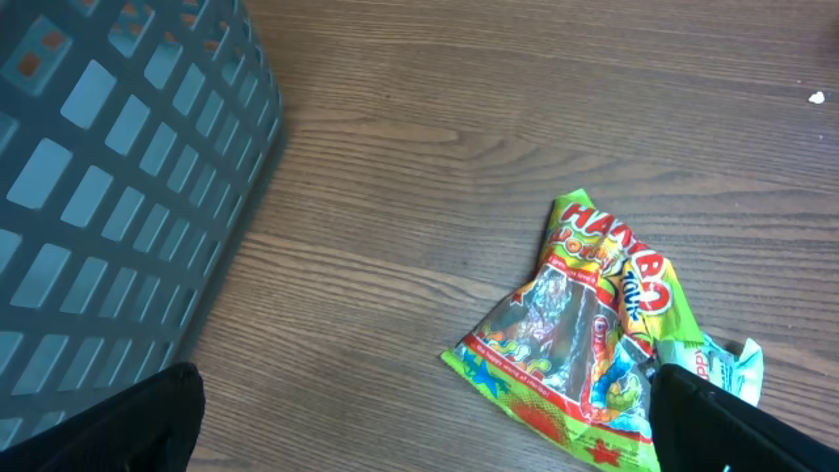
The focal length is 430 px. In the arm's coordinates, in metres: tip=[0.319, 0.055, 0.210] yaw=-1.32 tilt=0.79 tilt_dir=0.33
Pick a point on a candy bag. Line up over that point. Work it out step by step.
Candy bag: pixel (555, 355)
Where the gripper would land: (444, 386)
Error right in the image ≈ 0.070 m
Error up in the image ≈ 0.019 m
Image right, in the arm's axes = (cos(yaw), sin(yaw)) = (cos(-1.32), sin(-1.32)) = (0.248, -0.969)
Image up, in the arm's axes = (-sin(yaw), cos(yaw)) = (0.969, 0.248)
Move = error right × image right + error up × image up = 0.070 × (0.248, -0.969) + 0.019 × (0.969, 0.248) = (0.036, -0.063) m
Goal = tip + move = (0.319, 0.055) + (0.036, -0.063) = (0.355, -0.008) m
Length of the move = √(0.036² + (-0.063)²) = 0.073 m
Lined up before the move (within 0.02 m)? 0.073 ≥ 0.02, so no
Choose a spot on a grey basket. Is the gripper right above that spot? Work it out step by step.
Grey basket: pixel (140, 109)
Where the gripper would land: (444, 386)
Error right in the image ≈ -0.137 m
Error up in the image ≈ 0.121 m
Image right, in the arm's axes = (cos(yaw), sin(yaw)) = (cos(-1.32), sin(-1.32)) = (0.248, -0.969)
Image up, in the arm's axes = (-sin(yaw), cos(yaw)) = (0.969, 0.248)
Move = error right × image right + error up × image up = -0.137 × (0.248, -0.969) + 0.121 × (0.969, 0.248) = (0.083, 0.163) m
Goal = tip + move = (0.319, 0.055) + (0.083, 0.163) = (0.402, 0.218) m
Length of the move = √(0.083² + 0.163²) = 0.183 m
Lined up (within 0.02 m)? 0.183 ≥ 0.02, so no
